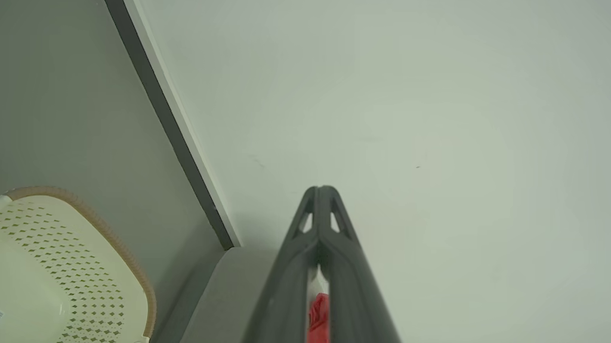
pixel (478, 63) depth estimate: 53.8cm
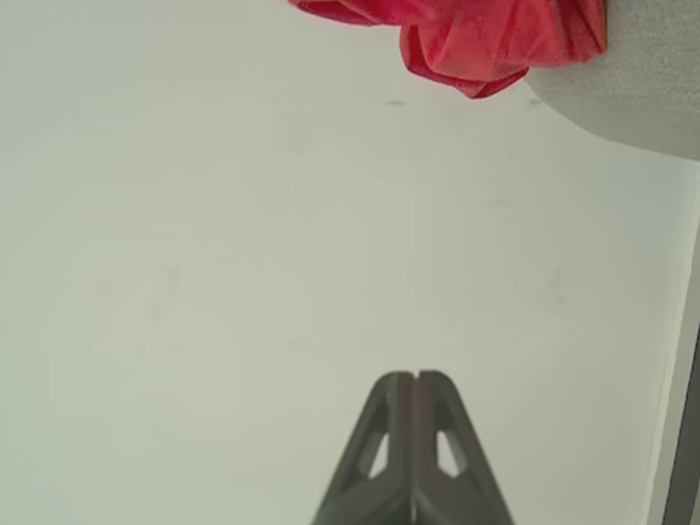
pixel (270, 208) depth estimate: 64.8cm
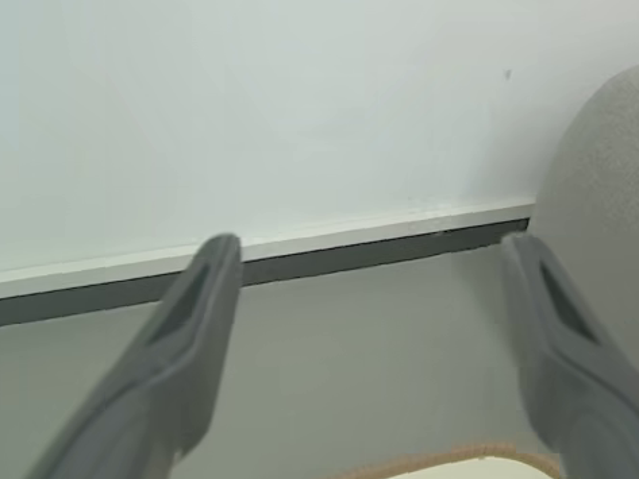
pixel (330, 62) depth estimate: 65.2cm
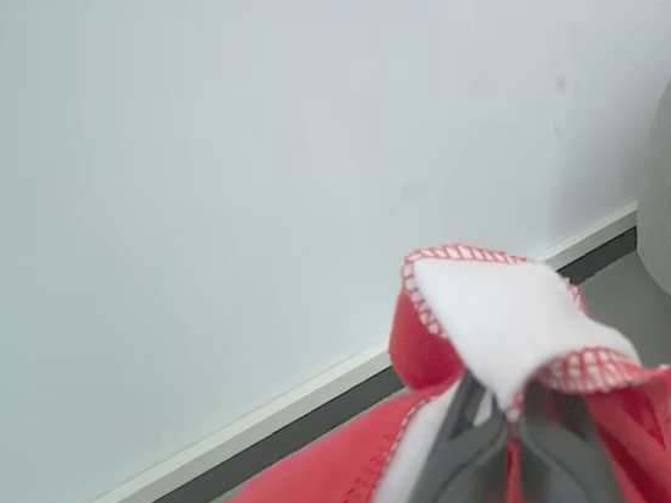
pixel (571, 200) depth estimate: 61.6cm
